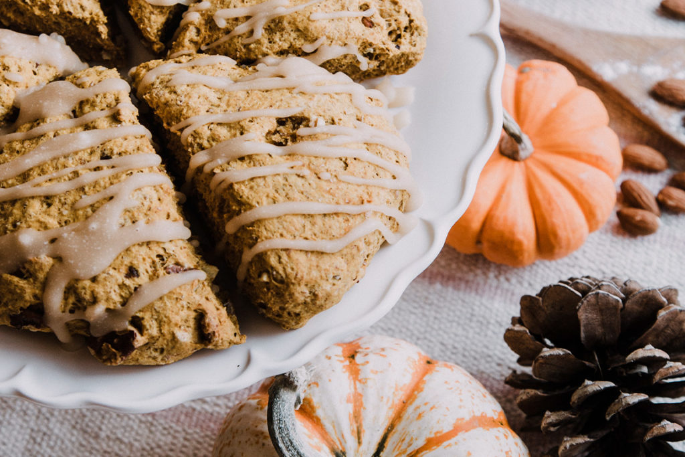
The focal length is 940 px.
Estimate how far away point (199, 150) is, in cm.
28.7
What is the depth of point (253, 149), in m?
0.282
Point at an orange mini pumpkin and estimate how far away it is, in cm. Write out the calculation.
Position in the image: (542, 171)
Opposite edges: (509, 263), (574, 79)
Apparent size = sqrt((574 - 509)^2 + (263 - 79)^2) = 195 px
Real size ≈ 8.0 cm
Distance = focal length * real size / apparent size = 940 * 8.0 / 195 = 38.6 cm
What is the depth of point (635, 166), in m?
0.409
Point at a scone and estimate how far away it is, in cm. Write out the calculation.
Position in the image: (284, 172)
Opposite edges: (186, 57), (364, 270)
Apparent size = sqrt((364 - 186)^2 + (270 - 57)^2) = 278 px
Real size ≈ 8.5 cm
Distance = focal length * real size / apparent size = 940 * 8.5 / 278 = 28.7 cm
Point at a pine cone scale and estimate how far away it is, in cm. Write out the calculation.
Position in the image: (559, 365)
Opposite edges: (533, 364), (594, 367)
Apparent size = sqrt((594 - 533)^2 + (367 - 364)^2) = 61 px
Real size ≈ 2.2 cm
Distance = focal length * real size / apparent size = 940 * 2.2 / 61 = 33.9 cm
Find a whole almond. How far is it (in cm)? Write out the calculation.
Position in the image: (644, 158)
Opposite edges: (622, 152), (667, 164)
Apparent size = sqrt((667 - 622)^2 + (164 - 152)^2) = 47 px
Real size ≈ 2.0 cm
Distance = focal length * real size / apparent size = 940 * 2.0 / 47 = 40.0 cm
